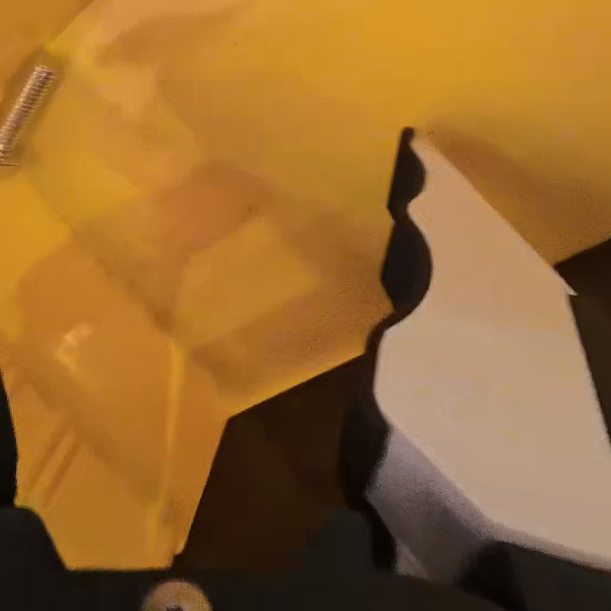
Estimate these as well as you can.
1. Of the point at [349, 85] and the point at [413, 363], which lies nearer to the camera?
the point at [413, 363]
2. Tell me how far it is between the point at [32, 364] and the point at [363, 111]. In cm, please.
11.2 centimetres
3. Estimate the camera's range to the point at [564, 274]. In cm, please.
17.6 centimetres
